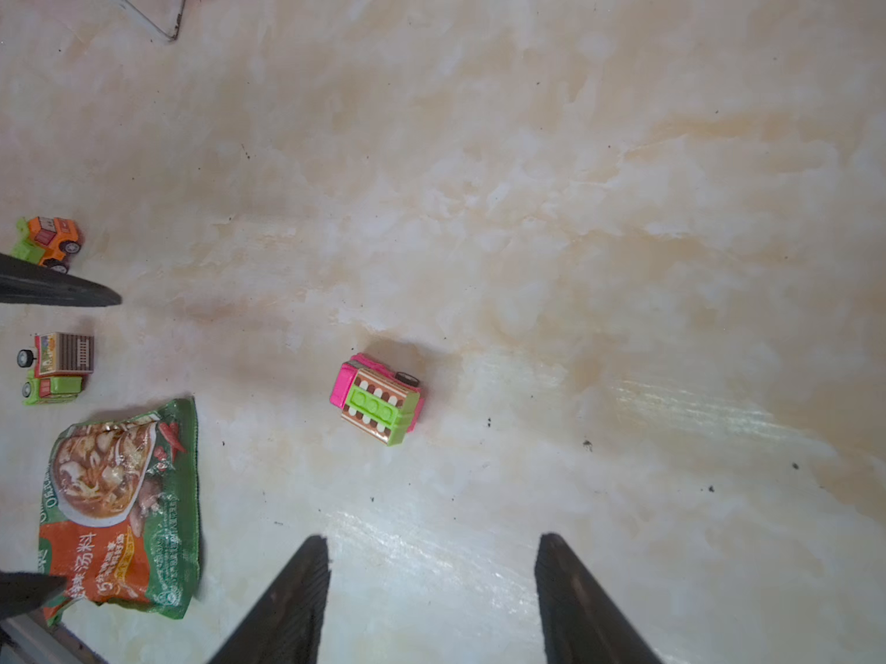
Q1. Keeping the gripper fixed, which way in the image must the green roof at column 378, row 399 be moved to line up with it: left or right?
A1. right

Q2. Is the green-brown truck at column 57, row 368 to the right of the green roof at column 378, row 399 or to the left of it, in the image?
A2. left

Q3. Tell me: is the green roof at column 378, row 399 closer to or farther from the camera than the orange-green truck at column 48, row 242?
A3. closer

Q4. If a person carried the green-and-orange snack packet at column 120, row 514 to the green roof at column 378, row 399, would they be moving it farther from the camera or closer to the camera?
A4. closer

Q5. Does shifting the gripper leftward increase its distance from the green-and-orange snack packet at column 120, row 514? (Y/N)
A5. N

